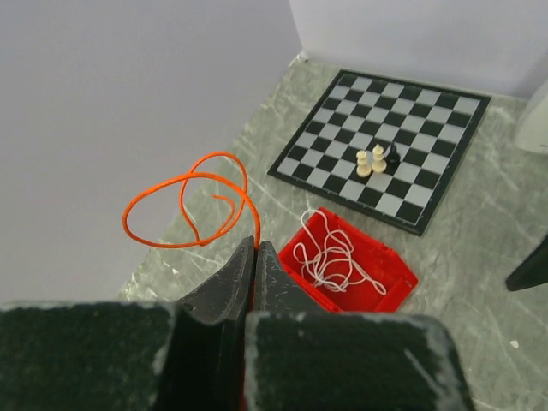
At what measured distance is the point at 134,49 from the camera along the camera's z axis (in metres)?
0.545

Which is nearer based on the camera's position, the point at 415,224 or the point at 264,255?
the point at 264,255

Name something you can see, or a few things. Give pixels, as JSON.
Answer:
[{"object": "thin orange cable", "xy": [183, 181]}]

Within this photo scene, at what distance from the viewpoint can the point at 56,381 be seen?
0.030 metres

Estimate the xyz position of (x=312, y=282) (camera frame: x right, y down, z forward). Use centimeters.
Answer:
(6.5, 12.4, 55.4)

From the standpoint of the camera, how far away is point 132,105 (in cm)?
57.8

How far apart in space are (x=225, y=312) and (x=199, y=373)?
23mm

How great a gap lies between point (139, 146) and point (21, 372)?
2.100 ft

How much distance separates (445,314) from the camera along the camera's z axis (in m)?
0.488

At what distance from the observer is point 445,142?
0.602 metres

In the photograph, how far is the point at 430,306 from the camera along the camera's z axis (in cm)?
50.0

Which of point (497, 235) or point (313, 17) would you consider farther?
point (313, 17)

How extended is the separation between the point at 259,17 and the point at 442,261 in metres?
0.618

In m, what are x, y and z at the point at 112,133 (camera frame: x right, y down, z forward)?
(-0.273, -0.127, 0.568)

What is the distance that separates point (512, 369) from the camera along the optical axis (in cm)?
43.5

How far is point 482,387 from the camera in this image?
43.5cm

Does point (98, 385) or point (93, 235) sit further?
point (93, 235)

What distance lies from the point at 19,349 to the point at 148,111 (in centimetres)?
63.8
